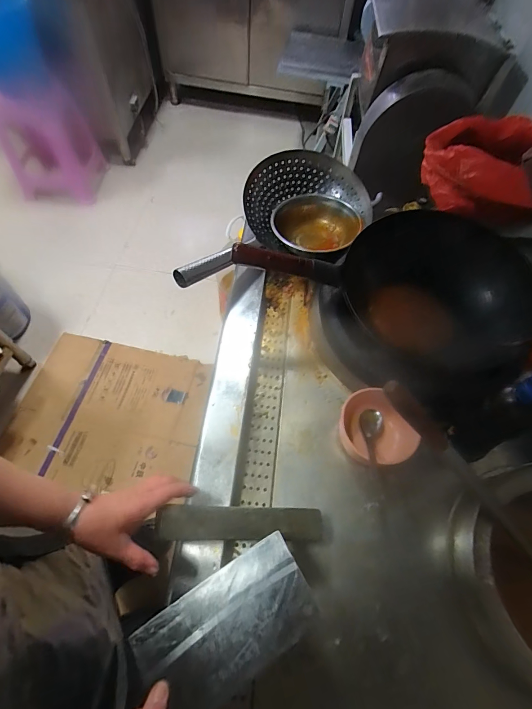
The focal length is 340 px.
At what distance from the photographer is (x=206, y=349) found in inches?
62.01

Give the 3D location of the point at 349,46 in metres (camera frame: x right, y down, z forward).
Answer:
(0.456, -1.689, 1.861)

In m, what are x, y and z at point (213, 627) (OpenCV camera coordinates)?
(-0.058, 0.297, 0.371)

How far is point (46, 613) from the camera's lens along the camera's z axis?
0.37 metres

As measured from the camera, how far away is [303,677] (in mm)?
443

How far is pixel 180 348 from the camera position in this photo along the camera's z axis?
5.158ft

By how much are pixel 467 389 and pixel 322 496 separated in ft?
0.94

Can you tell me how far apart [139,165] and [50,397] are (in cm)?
137.5

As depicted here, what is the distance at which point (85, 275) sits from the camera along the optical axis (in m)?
1.67

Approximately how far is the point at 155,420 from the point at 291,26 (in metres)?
2.23

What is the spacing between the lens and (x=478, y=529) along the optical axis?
1.618ft

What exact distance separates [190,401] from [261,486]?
0.86m

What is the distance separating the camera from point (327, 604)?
480mm

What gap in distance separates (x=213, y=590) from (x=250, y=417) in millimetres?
268

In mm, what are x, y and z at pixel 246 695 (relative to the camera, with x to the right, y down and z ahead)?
(-24, 429, 428)

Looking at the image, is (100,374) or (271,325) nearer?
(271,325)

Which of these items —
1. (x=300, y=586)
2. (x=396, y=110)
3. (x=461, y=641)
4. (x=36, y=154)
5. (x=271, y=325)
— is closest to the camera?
(x=300, y=586)

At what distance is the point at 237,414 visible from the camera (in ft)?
1.90

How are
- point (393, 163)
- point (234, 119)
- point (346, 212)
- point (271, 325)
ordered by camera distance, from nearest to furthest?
point (271, 325), point (346, 212), point (393, 163), point (234, 119)

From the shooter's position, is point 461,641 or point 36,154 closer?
point 461,641

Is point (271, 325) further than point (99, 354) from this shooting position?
No

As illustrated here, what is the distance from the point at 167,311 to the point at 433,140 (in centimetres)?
119.5

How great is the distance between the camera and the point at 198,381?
4.576 ft
